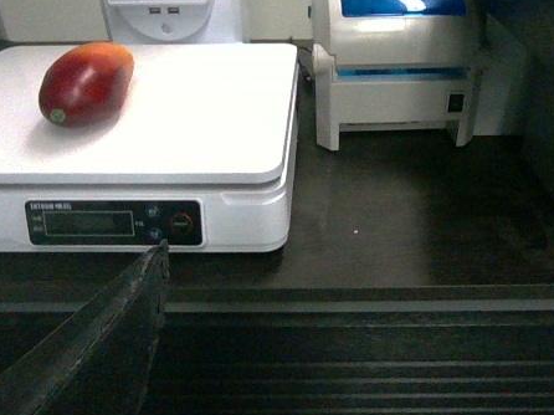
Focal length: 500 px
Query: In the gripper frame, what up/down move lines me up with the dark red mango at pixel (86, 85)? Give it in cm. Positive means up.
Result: -8
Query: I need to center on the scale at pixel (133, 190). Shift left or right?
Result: left
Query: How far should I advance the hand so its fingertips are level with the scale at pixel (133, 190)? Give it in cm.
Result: 22
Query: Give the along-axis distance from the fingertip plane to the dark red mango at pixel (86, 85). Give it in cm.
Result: 28
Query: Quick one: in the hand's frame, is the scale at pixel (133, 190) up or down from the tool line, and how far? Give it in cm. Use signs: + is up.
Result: -14
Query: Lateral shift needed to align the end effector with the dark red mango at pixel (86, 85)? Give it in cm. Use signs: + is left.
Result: 19
